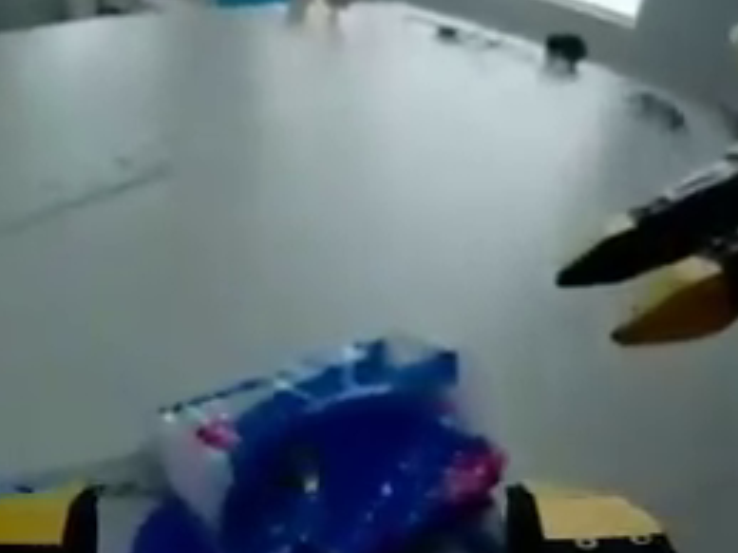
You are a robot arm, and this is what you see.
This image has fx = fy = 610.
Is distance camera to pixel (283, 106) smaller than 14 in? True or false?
False.
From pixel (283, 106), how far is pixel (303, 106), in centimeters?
approx 2.7 cm
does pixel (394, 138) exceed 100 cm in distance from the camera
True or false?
False.
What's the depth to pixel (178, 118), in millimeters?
I'd say 617 mm.
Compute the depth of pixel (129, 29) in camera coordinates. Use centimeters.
Somewhere near 94.7 cm.
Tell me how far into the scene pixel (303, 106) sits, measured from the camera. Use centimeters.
Estimated at 72.6 cm.
